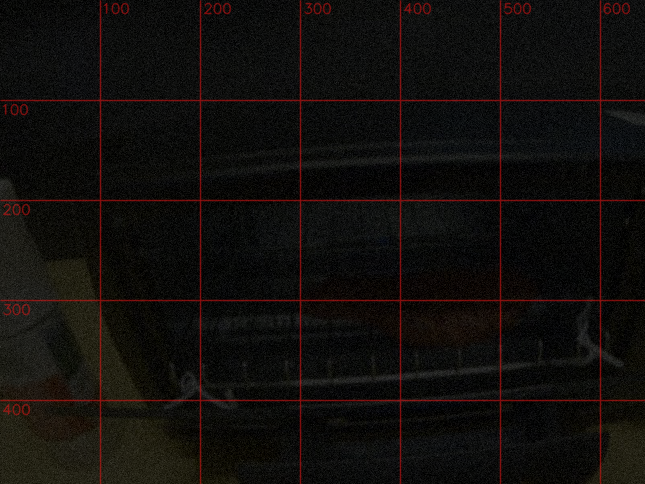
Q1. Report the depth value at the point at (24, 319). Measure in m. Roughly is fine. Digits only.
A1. 0.24

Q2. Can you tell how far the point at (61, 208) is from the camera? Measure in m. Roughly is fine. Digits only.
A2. 0.60

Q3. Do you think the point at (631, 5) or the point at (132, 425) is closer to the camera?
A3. point at (132, 425)

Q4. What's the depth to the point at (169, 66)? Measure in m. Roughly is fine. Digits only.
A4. 0.53

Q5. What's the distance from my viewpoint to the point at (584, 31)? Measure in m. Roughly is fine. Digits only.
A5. 0.51

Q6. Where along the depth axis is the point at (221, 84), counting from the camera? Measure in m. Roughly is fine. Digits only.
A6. 0.55

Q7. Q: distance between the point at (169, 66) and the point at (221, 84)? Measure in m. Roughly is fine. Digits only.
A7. 0.07

